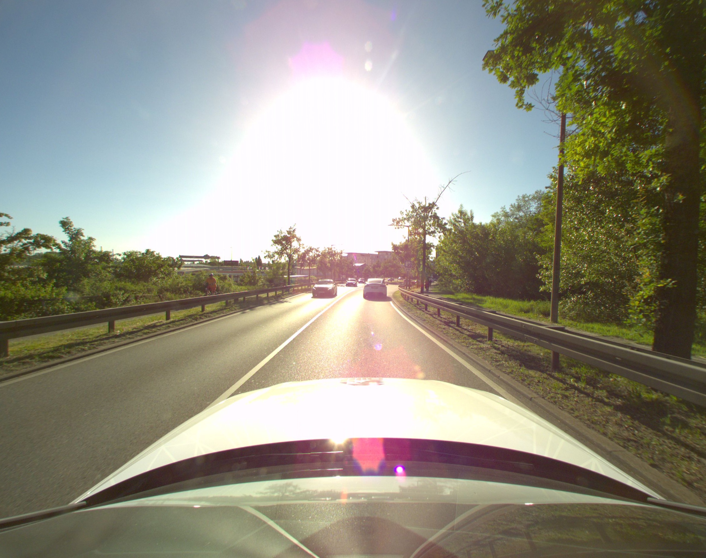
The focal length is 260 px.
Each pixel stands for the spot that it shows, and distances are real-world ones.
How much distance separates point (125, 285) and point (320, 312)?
895cm

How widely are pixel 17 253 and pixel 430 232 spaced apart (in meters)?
18.1

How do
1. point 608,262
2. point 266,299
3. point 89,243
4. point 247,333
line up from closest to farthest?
1. point 247,333
2. point 608,262
3. point 89,243
4. point 266,299

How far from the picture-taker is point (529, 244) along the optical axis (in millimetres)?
15422

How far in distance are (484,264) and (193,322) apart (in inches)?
709

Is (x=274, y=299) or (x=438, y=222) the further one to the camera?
(x=274, y=299)

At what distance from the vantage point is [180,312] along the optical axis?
10992 mm

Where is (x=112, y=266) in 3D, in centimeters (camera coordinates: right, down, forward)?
(-1258, -54, 1353)

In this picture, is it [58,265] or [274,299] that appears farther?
[274,299]

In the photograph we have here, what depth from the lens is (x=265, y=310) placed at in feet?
42.4

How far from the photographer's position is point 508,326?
4844 mm

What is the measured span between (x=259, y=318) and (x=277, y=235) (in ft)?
52.8

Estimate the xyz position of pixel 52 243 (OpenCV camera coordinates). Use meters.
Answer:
(-12.14, -1.34, 10.49)

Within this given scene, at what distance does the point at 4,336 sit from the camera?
6.85 feet

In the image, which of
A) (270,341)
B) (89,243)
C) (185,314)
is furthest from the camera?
(89,243)

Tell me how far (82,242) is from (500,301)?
20.6 m

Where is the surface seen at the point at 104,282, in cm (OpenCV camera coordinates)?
(-1123, 23, 1169)

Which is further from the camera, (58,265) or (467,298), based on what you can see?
(467,298)

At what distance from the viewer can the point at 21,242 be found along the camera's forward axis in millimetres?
9763

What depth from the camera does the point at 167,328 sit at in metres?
7.73

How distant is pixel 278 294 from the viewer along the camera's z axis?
69.9 feet

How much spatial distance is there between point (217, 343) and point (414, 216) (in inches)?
421

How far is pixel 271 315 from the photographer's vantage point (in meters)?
11.2
